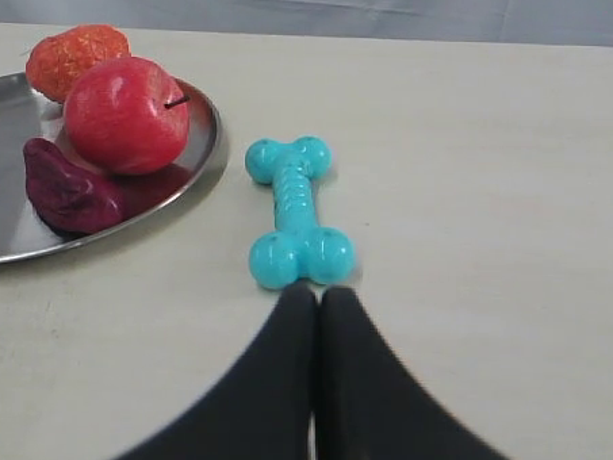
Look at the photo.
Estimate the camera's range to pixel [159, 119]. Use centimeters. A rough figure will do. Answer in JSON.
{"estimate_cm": 44}
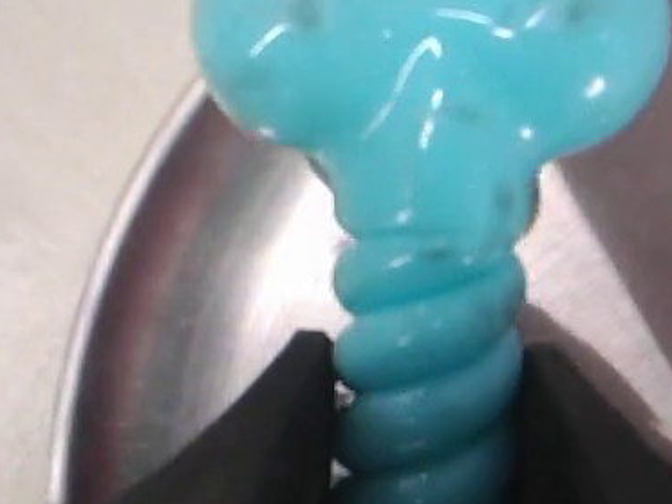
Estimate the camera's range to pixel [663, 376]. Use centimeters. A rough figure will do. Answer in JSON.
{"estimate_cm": 18}
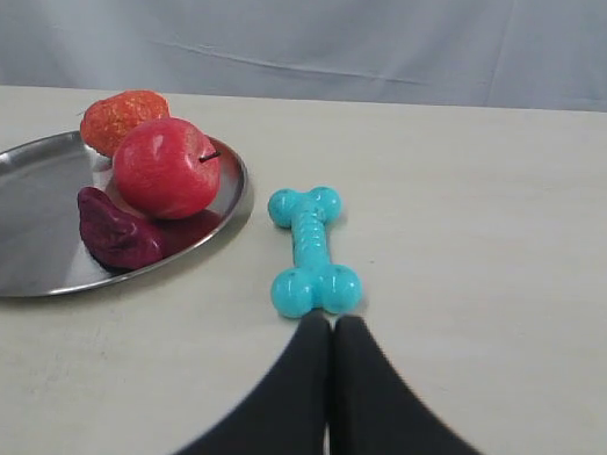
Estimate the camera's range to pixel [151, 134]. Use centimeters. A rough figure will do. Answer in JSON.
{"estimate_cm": 45}
